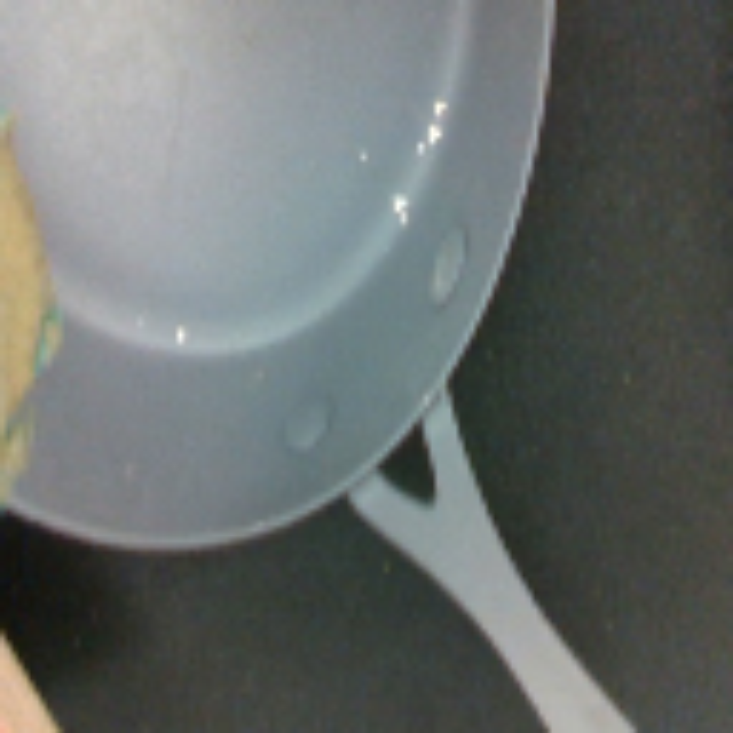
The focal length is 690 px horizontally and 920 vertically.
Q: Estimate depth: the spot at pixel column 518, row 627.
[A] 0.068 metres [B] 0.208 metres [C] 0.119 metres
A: C
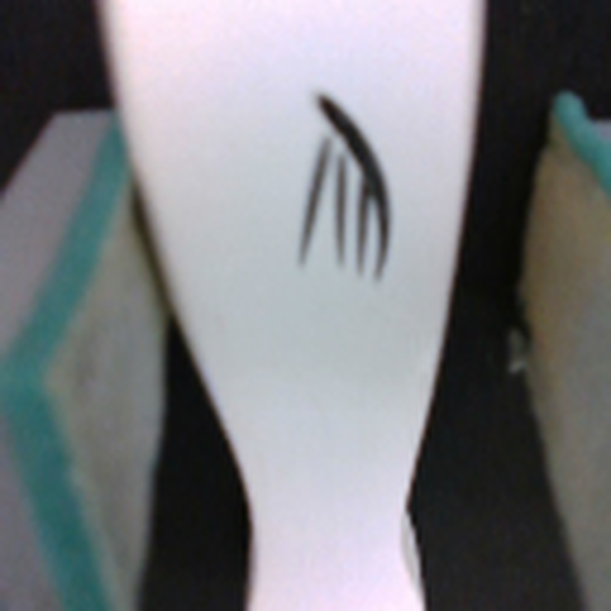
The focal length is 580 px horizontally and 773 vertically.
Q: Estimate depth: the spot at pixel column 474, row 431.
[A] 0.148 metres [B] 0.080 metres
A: B
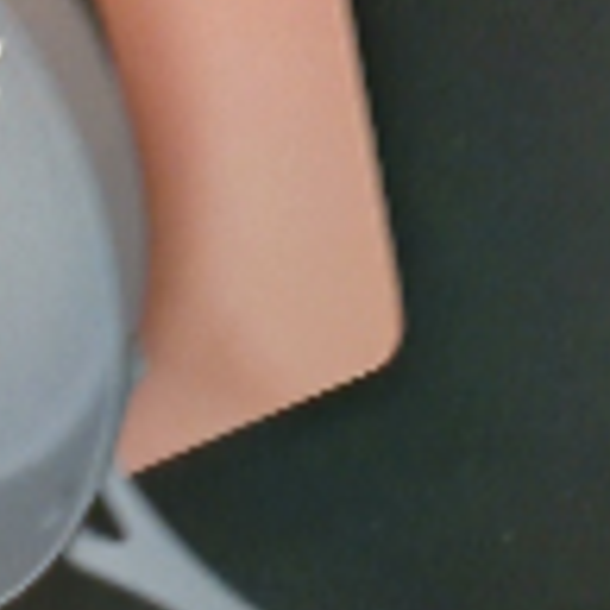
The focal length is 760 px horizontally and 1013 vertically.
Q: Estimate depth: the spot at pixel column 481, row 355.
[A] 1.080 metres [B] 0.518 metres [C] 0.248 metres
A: C
